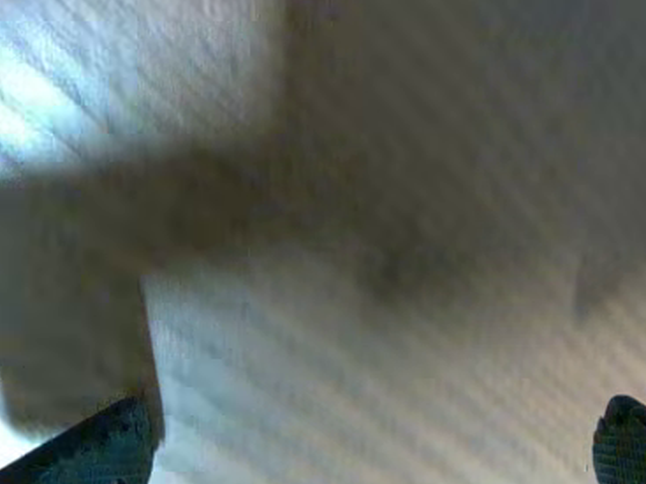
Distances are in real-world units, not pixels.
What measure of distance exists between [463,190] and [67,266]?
62 millimetres

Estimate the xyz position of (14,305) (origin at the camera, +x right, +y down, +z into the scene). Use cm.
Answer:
(-4.4, 0.9, 8.6)

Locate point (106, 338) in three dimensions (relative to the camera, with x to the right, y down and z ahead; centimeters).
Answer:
(-3.3, 1.5, 9.0)

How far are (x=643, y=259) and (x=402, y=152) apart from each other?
2.19 inches

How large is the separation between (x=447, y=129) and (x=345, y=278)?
1.15 inches

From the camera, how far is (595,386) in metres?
0.115

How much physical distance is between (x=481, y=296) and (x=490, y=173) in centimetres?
2.3

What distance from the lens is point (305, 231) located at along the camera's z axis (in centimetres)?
9.0

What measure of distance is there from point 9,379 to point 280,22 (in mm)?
66

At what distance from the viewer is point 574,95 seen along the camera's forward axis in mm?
91

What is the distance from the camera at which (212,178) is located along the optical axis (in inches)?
3.33

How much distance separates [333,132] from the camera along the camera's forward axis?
85 mm

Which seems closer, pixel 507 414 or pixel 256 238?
pixel 256 238

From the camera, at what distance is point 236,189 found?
0.281ft

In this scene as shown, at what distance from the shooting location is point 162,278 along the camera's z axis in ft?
0.290

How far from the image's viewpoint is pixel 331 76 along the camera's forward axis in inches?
3.24

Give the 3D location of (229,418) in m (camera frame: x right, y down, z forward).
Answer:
(-0.016, 0.030, 0.100)

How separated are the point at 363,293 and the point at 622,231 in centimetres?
5.1

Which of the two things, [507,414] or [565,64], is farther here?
[507,414]

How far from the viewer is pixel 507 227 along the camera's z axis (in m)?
0.097

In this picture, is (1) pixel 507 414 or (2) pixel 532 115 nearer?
(2) pixel 532 115
